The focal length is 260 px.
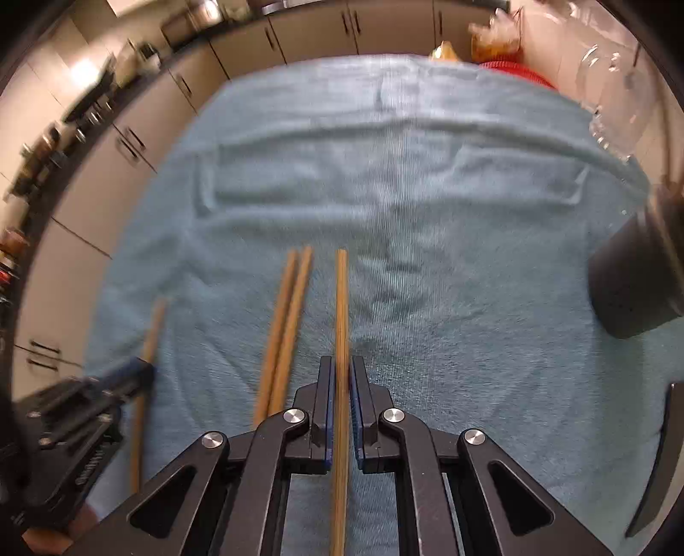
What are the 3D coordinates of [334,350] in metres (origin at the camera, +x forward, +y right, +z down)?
(0.144, -0.001, 0.030)

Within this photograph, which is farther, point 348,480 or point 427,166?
point 427,166

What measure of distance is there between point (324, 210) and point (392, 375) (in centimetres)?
11.8

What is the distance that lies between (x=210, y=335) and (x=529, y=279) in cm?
21.2

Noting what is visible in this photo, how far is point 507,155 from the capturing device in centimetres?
16.7

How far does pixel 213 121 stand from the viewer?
0.888 feet

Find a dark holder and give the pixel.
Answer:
(633,282)

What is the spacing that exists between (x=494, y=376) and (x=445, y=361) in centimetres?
3.1

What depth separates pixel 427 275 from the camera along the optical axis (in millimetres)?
148

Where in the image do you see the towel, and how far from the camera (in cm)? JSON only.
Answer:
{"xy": [428, 193], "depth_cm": 16.7}

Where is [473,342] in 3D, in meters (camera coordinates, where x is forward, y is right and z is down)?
(0.131, 0.076, 0.026)

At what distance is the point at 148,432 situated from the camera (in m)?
0.145

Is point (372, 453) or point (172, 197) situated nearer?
point (372, 453)

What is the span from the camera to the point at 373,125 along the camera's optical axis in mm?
202

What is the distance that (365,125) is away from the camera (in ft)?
0.669

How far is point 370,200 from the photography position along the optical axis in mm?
173

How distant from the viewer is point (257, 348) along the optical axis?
0.499 feet

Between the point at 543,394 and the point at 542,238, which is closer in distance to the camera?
the point at 543,394

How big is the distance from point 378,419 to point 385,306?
0.077m
